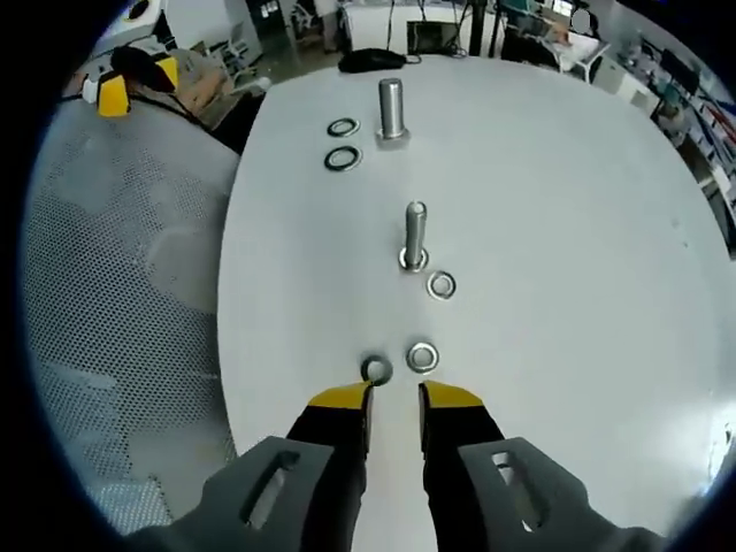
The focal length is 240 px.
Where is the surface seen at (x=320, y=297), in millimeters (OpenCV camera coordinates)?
(-43, 13, 158)

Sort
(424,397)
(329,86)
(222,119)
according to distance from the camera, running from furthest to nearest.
(222,119), (329,86), (424,397)

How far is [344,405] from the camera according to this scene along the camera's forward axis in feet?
0.267

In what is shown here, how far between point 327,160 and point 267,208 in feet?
0.233

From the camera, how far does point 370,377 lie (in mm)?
137

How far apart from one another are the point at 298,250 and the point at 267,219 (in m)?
0.049

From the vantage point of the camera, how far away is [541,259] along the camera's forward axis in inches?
6.12

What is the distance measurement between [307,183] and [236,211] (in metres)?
0.077

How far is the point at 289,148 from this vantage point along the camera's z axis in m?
0.222

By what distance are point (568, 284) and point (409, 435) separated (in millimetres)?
154

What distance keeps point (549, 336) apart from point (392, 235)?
0.432 feet

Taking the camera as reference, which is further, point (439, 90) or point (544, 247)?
point (439, 90)

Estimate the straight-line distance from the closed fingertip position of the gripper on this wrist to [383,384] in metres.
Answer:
0.016

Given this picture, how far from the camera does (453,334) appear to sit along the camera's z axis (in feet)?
0.468

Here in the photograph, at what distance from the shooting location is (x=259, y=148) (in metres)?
0.232

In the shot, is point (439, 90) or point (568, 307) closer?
point (568, 307)

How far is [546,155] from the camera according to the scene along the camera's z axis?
0.196m

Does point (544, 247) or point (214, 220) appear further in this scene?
point (214, 220)

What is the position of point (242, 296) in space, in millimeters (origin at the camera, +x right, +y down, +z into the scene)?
(-110, 14, 164)

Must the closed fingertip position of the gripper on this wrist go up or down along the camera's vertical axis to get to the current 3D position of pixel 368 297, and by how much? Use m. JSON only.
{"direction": "up", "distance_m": 0.043}

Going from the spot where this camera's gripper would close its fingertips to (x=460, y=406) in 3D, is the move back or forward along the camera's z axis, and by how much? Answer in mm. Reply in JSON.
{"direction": "back", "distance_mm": 47}

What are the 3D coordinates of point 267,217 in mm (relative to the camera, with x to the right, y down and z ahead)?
(-101, -51, 188)

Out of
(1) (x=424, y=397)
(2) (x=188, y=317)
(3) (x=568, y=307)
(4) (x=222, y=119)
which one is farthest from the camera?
(4) (x=222, y=119)

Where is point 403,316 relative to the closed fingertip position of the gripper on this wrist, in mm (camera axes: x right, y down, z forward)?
(0, -31, 21)

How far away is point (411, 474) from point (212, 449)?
16.6cm

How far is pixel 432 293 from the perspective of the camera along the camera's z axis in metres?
0.152

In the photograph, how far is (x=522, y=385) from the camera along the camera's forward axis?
12.6cm
